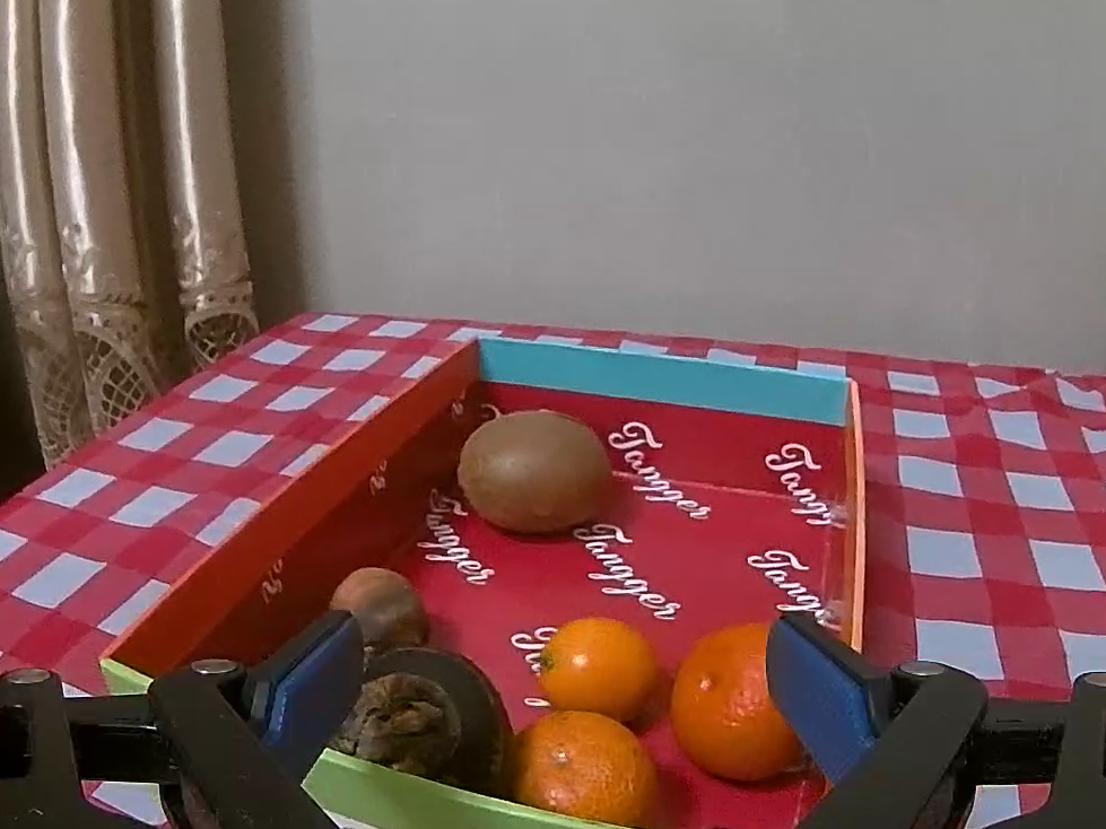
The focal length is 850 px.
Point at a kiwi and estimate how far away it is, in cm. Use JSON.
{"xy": [533, 470], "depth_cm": 31.2}
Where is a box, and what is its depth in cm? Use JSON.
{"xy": [297, 518], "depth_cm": 25.2}
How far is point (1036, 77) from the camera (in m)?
0.456
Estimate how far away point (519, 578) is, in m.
0.303
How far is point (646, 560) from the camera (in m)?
0.313
